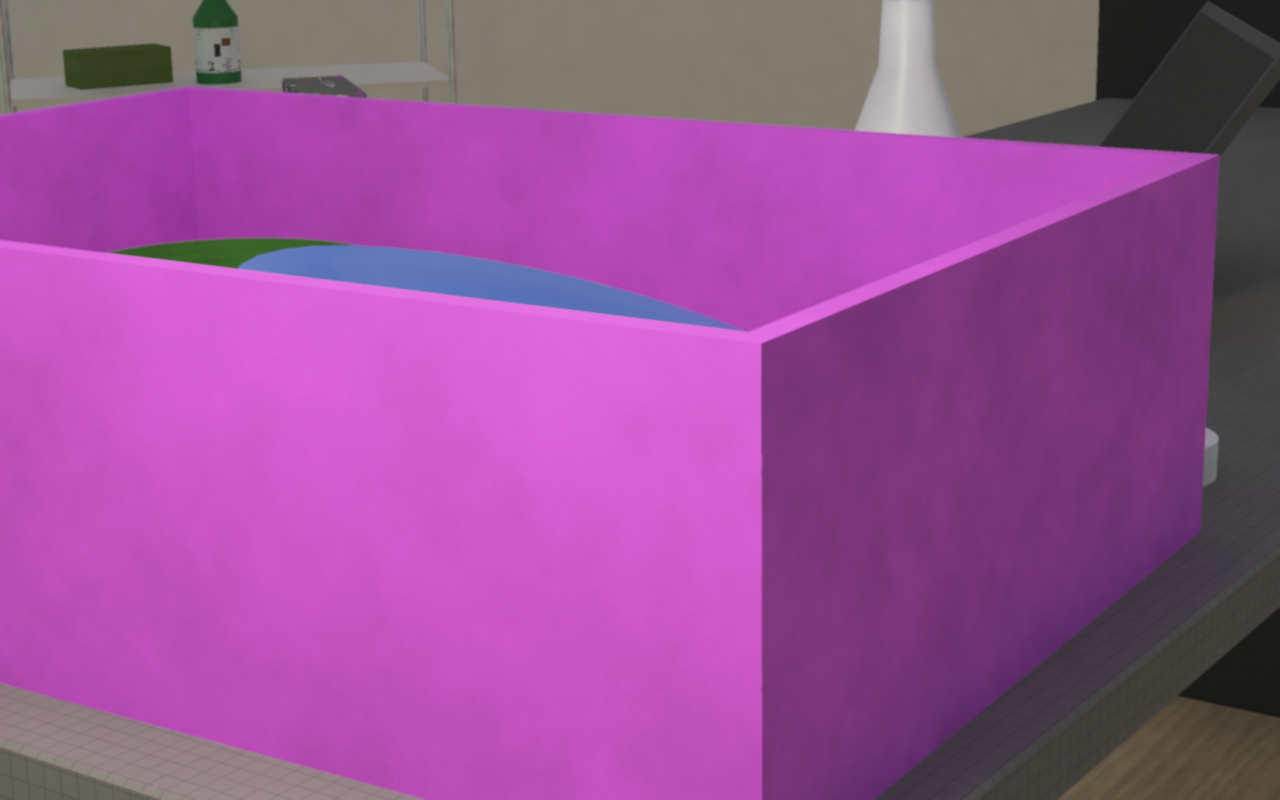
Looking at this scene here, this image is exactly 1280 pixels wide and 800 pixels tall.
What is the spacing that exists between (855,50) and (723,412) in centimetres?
305.6

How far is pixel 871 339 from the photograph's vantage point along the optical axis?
68.6 centimetres

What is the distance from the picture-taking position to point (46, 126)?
3.825 feet

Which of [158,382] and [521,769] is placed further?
[158,382]

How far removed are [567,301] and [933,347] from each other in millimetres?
286

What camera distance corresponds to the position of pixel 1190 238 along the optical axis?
0.932 metres

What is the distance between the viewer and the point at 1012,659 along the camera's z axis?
32.26 inches

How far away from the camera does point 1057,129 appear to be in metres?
2.256

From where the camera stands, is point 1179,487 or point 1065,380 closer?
point 1065,380

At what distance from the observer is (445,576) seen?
0.709 metres

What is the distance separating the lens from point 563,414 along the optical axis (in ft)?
2.195

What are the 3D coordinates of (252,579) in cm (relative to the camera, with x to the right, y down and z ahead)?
(-13.2, 6.1, 75.6)

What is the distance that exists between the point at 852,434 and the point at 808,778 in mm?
107

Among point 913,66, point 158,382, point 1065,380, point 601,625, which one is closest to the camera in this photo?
point 601,625

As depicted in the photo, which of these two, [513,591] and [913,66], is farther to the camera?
[913,66]

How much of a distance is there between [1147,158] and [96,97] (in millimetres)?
2030

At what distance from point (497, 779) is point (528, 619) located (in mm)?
59

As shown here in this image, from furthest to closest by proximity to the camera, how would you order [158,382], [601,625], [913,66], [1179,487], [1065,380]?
[913,66]
[1179,487]
[1065,380]
[158,382]
[601,625]

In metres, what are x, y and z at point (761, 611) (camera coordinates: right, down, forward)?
(0.035, 0.062, 0.646)

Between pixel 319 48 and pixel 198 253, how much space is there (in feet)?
10.082

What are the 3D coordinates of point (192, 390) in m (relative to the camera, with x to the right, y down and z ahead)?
(-0.152, -0.003, 0.752)

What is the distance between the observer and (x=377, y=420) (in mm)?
710

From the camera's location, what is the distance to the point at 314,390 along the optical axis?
0.721 m
